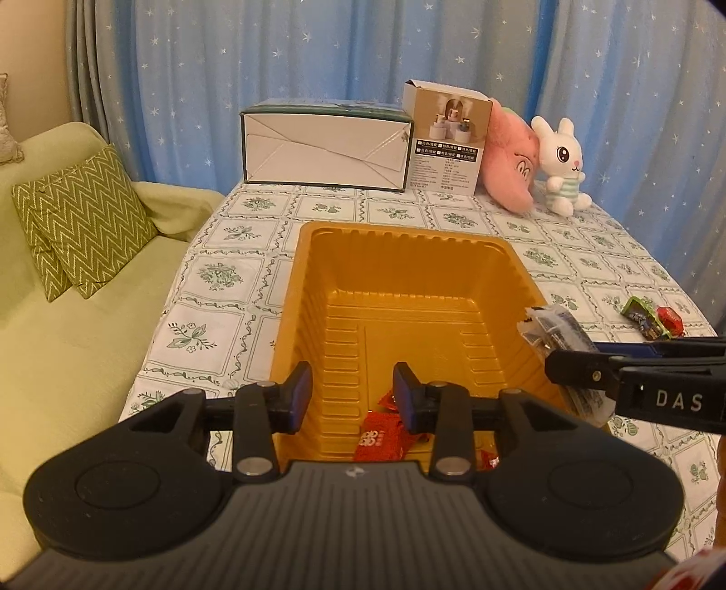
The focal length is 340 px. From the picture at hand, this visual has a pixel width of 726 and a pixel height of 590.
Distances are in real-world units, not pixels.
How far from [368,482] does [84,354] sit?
855mm

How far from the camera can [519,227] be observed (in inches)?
19.37

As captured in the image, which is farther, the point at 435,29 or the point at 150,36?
the point at 150,36

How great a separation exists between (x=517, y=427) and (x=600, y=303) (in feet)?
1.332

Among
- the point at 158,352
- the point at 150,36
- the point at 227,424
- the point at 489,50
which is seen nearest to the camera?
the point at 227,424

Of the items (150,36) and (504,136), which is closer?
(504,136)

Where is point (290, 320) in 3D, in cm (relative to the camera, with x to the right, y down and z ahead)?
(-4.2, 2.2, 22.0)

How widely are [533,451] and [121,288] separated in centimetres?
100.9

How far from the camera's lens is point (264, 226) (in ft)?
1.400

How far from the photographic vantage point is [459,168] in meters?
0.544

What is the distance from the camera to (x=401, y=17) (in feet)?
2.002

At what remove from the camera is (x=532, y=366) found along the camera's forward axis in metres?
0.242

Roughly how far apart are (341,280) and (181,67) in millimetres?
987

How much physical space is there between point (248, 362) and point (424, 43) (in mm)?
793

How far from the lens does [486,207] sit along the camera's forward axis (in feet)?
1.770

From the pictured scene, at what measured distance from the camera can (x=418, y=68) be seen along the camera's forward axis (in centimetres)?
69.4

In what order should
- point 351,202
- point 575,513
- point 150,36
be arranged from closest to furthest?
point 575,513 → point 351,202 → point 150,36

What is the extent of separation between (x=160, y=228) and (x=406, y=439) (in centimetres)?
109.6

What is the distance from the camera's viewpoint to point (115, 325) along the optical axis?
2.266 ft

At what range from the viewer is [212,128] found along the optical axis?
0.923 meters

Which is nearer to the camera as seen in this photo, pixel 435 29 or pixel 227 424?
pixel 227 424

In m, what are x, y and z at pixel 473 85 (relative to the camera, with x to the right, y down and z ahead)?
(0.284, -0.478, 0.666)

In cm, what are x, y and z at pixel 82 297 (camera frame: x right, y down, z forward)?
(-78.2, 3.0, 74.3)
